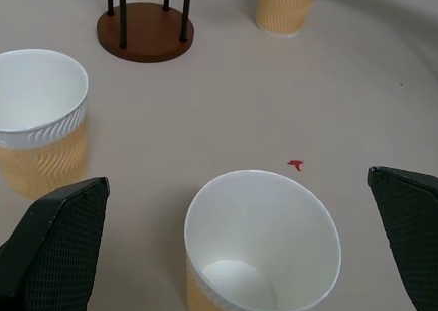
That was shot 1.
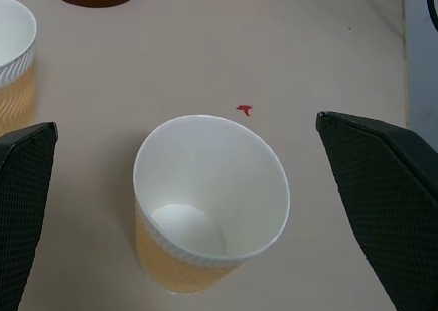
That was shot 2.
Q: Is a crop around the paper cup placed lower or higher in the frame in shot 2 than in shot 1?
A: higher
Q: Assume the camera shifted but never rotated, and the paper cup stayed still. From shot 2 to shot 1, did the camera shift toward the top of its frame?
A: yes
